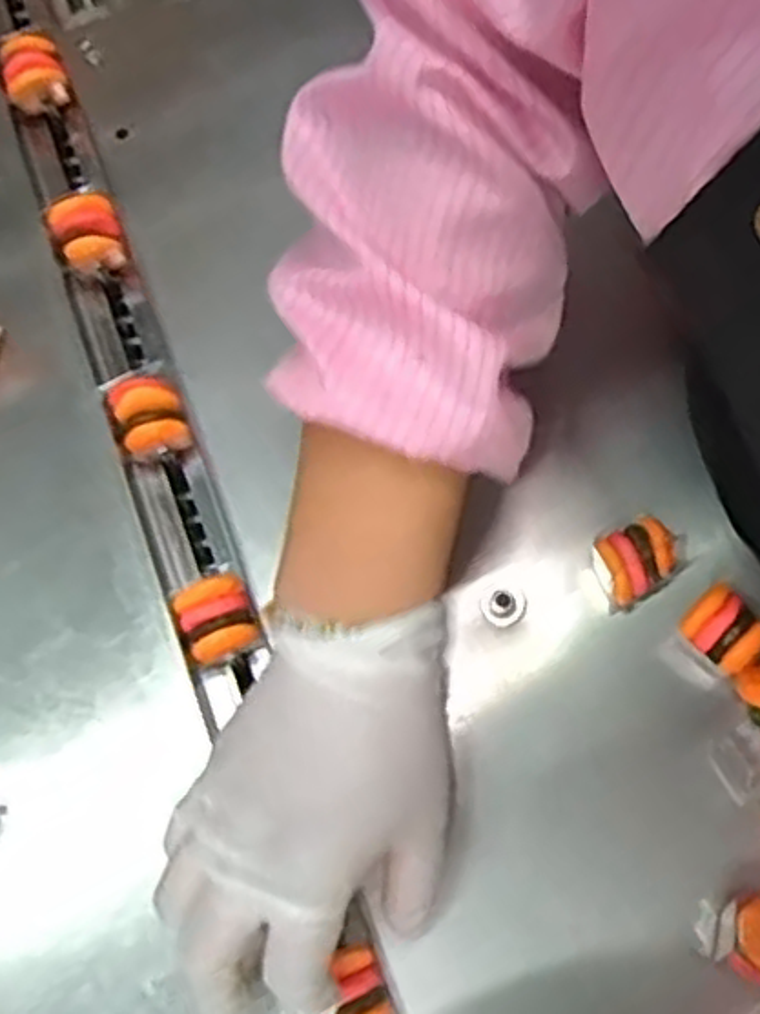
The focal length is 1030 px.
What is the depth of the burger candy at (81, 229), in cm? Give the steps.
Endpoints: (73, 192), (102, 273)
Physical size ≈ 4.1 cm
Size in the image = √((102 − 73)² + (273 − 192)²) = 86 px
Distance from the camera = focal length × physical size ÷ size in the image = 1030 × 4.1 ÷ 86 = 49.1 cm
